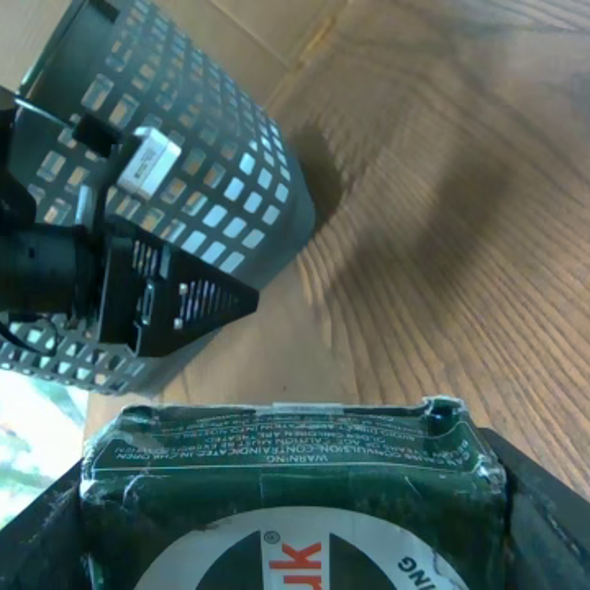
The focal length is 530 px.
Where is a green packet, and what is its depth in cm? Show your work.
Position in the image: (279, 497)
Edges: (82, 494), (503, 494)
Apparent span = 503 - 82 = 421 px
Real span ~ 5.8 cm
Distance = focal length * real span / apparent span = 530 * 5.8 / 421 = 7.3 cm
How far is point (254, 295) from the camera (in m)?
0.353
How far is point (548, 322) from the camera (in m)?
0.286
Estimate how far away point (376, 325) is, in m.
0.394
